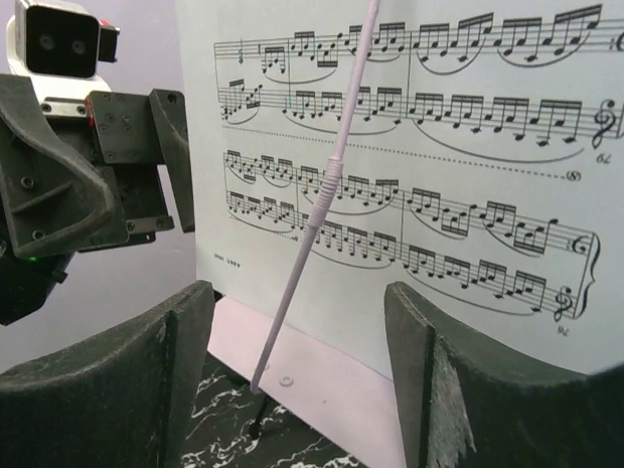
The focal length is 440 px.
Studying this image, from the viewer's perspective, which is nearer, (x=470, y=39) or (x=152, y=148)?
(x=470, y=39)

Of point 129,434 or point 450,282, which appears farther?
point 450,282

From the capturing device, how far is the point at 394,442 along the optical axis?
149 millimetres

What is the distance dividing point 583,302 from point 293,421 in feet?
2.19

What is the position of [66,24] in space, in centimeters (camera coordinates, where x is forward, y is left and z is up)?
(27.0, 15.1, 12.9)

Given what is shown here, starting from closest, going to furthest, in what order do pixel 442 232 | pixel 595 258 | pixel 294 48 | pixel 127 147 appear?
pixel 595 258
pixel 442 232
pixel 294 48
pixel 127 147

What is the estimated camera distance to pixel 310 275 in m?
0.18

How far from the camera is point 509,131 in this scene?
11.1 centimetres

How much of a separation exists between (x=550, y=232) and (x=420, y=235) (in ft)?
0.13

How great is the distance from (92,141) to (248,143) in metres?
0.14

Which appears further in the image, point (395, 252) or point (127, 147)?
point (127, 147)

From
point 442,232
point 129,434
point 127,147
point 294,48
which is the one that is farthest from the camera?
point 127,147

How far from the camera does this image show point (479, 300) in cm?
13.0

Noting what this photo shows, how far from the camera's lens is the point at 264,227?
193 mm

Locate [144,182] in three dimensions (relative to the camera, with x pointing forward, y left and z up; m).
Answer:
(0.292, 0.112, 0.034)

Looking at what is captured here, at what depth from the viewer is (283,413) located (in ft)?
2.38

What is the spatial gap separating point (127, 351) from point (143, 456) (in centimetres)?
2.2

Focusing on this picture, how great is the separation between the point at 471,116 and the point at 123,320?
846 millimetres

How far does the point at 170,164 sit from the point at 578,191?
24.5cm

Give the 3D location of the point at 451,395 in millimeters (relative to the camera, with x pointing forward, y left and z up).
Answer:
(74, -24, -28)

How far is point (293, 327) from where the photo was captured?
197 millimetres

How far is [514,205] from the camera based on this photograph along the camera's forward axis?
0.377 feet

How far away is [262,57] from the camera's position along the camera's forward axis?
16.5cm
